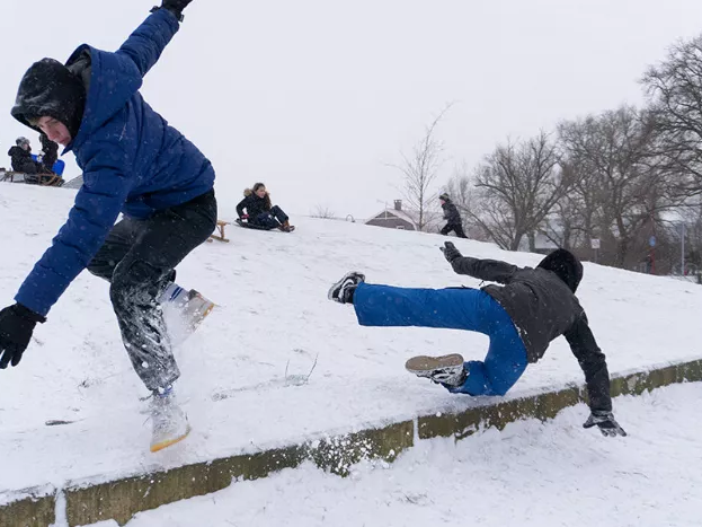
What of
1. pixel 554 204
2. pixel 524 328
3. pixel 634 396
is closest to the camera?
pixel 524 328

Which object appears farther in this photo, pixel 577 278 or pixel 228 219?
pixel 228 219

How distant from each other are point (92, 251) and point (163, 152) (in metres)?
0.67

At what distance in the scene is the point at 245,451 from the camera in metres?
2.64

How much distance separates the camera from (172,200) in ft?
9.61

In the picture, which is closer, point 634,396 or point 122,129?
point 122,129

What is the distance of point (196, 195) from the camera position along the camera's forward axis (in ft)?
9.91

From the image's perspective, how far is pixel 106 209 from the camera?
2.34m

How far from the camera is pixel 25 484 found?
85.4 inches

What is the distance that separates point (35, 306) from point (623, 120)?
5099 centimetres

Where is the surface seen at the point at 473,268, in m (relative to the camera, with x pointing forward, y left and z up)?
(4.29, -0.92, -0.03)

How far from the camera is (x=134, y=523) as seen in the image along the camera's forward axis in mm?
2320

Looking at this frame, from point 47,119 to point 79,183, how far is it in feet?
45.4

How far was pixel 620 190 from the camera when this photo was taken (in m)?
43.4

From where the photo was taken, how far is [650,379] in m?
5.04

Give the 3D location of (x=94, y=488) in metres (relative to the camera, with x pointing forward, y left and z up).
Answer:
(2.25, 1.01, -0.88)

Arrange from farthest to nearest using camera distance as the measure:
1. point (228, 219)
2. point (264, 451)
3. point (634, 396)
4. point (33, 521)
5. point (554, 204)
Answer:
point (554, 204)
point (228, 219)
point (634, 396)
point (264, 451)
point (33, 521)

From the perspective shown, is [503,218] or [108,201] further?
[503,218]

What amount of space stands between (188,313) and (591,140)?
50.2 metres

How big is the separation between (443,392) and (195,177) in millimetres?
2077

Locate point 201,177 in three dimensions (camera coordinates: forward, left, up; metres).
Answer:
(3.03, 0.79, 0.45)

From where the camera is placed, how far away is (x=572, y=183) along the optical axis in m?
43.8

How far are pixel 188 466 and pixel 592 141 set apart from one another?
167 ft
